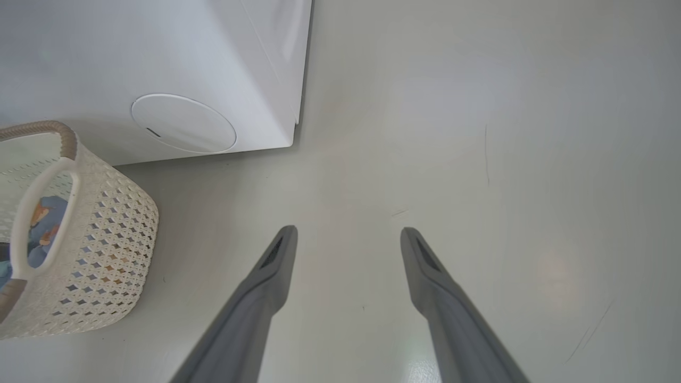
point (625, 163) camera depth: 269mm
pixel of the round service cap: (183, 123)
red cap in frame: no
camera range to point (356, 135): 356mm
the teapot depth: no teapot in view
